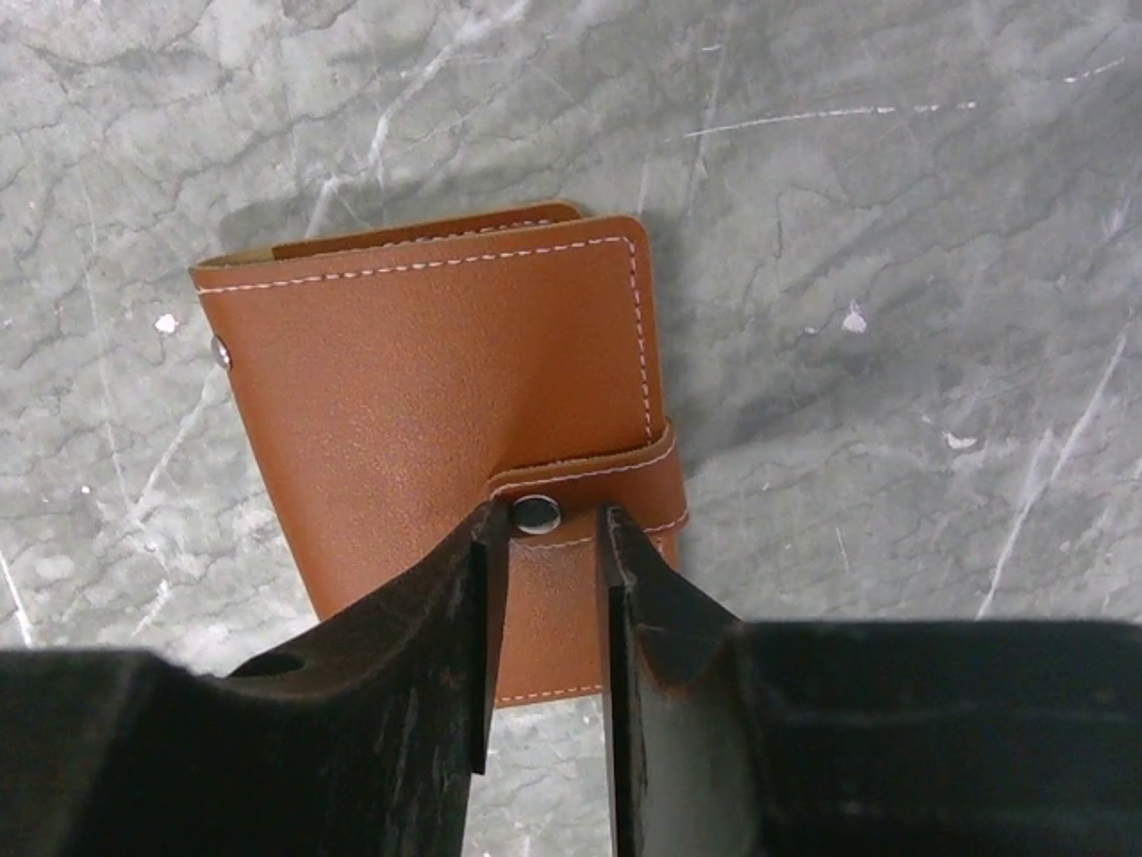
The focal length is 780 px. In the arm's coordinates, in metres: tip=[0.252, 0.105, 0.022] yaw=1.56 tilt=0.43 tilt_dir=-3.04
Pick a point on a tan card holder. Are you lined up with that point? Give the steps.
Tan card holder: at (418, 375)
Spot straight below the gripper: (551, 522)
Offset right in the picture ≈ -0.024 m
Offset up in the picture ≈ 0.029 m
Picture right, in the arm's axes = (cos(yaw), sin(yaw)) = (cos(1.56), sin(1.56)) = (0.011, 1.000)
Picture up, in the arm's axes = (-sin(yaw), cos(yaw)) = (-1.000, 0.011)
Move = offset right * picture right + offset up * picture up = -0.024 * (0.011, 1.000) + 0.029 * (-1.000, 0.011) = (-0.029, -0.024) m
Goal = tip + move = (0.252, 0.105) + (-0.029, -0.024) = (0.223, 0.081) m
Length of the move = sqrt((-0.029)^2 + (-0.024)^2) = 0.038 m
Lined up (within 0.02 m)? 0.038 >= 0.02, so no
